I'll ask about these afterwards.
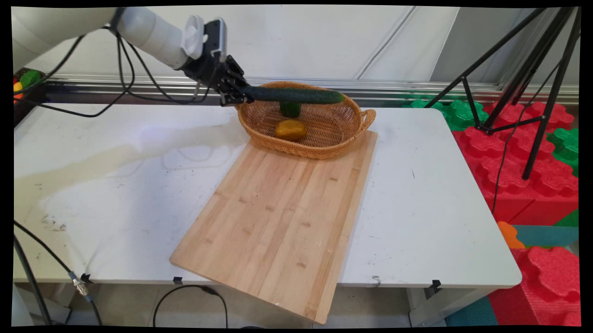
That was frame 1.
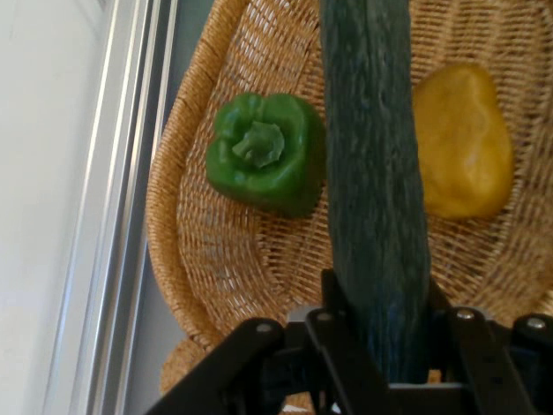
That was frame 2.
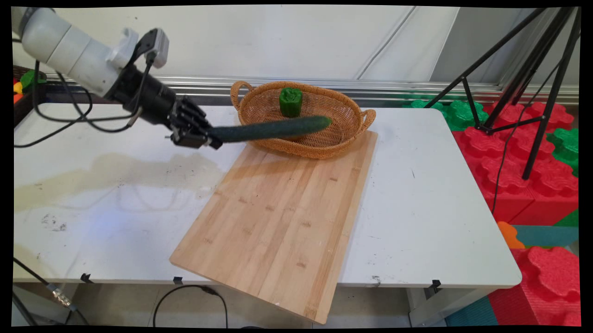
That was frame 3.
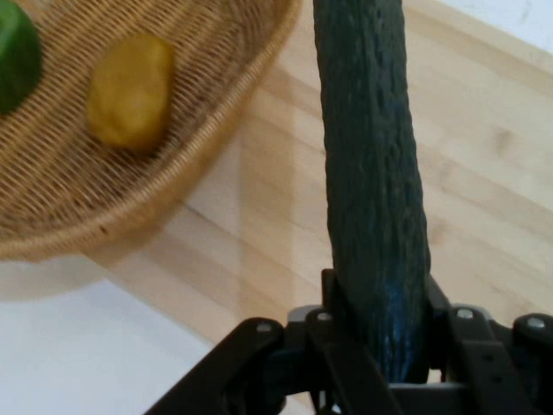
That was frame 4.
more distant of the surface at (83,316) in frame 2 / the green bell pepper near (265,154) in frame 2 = surface at (83,316) in frame 2
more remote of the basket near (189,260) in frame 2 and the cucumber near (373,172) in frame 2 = basket
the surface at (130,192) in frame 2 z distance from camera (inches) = 19.8
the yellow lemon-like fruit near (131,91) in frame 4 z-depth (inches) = 14.1
